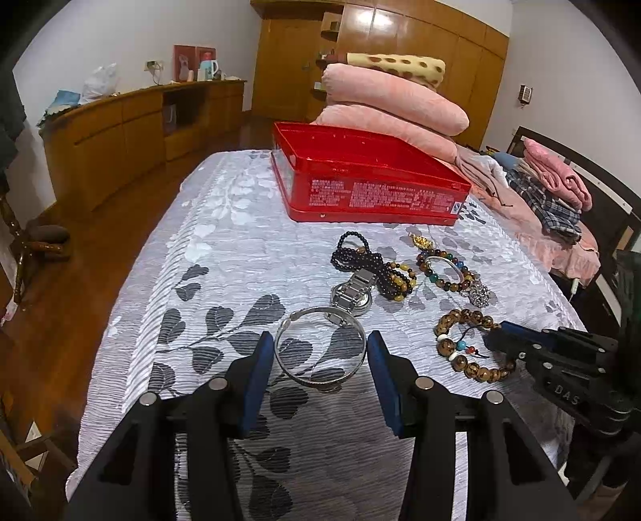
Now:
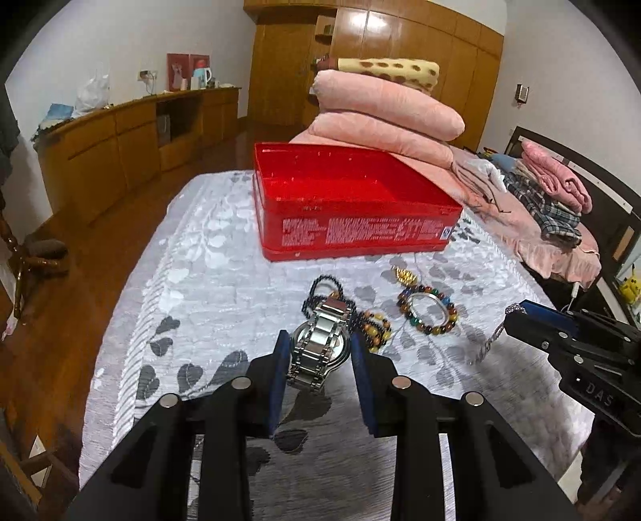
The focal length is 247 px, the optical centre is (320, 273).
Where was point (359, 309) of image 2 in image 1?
[385, 261]
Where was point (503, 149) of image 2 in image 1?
[505, 148]
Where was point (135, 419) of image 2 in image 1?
[155, 365]
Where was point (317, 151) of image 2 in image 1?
[332, 133]
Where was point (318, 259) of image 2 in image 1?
[341, 222]
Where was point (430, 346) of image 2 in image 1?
[449, 301]
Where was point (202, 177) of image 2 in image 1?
[219, 154]
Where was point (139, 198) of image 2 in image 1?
[144, 186]
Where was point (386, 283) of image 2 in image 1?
[405, 246]
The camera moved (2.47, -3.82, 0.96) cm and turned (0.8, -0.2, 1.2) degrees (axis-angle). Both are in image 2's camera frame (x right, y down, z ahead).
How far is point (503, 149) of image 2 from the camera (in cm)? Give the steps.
Match in image 1: (505, 148)
Lens distortion: too large to triangulate
Estimated depth ≈ 209.2 cm
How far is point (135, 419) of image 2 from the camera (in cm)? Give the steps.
Match in image 1: (155, 365)
Lens distortion: too large to triangulate
Estimated depth ≈ 10.6 cm
